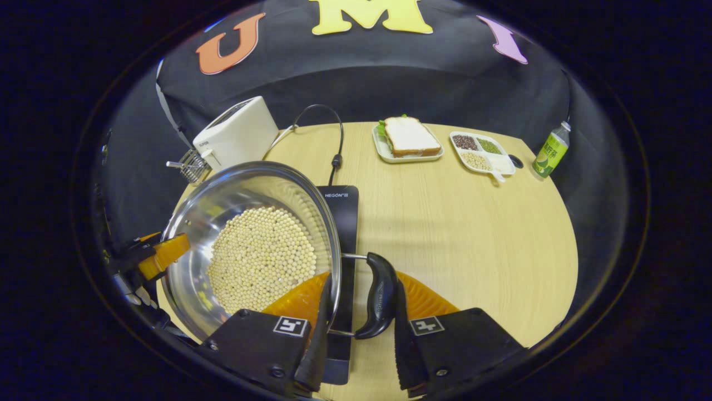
The desk at pixel (478, 239) is how far from the induction cooktop at pixel (342, 234) (m)?
0.224
What's the depth of the desk at pixel (478, 239) in this frame (m)?
0.248
Tell me whether the induction cooktop at pixel (342, 234) is closer to the camera than the divided dish at pixel (481, 153).
Yep
Please tell me the depth of pixel (223, 205) as seen from the camera. [m]
0.212
The sandwich tray at pixel (386, 152) and the beans at pixel (261, 259): which of them is farther from the lens?
sandwich tray
How much farther into the scene does pixel (489, 240) lie than pixel (436, 309) (m)?
0.165
Is the gap between the camera and pixel (360, 104) smaller than 0.38 metres?
Nope
